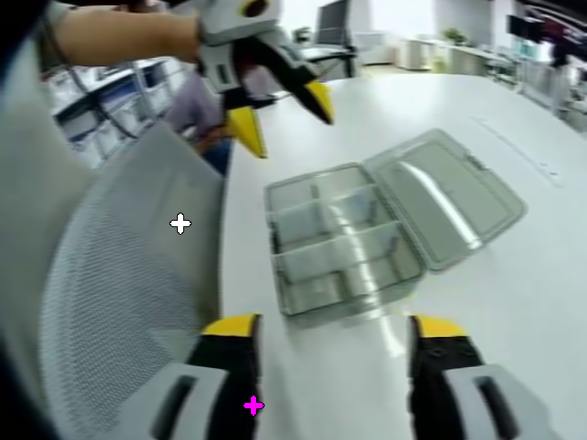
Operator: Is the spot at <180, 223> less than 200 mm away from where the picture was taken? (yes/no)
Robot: no
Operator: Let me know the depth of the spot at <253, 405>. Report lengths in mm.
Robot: 66 mm
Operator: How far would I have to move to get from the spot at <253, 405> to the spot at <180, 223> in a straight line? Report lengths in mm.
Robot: 272 mm
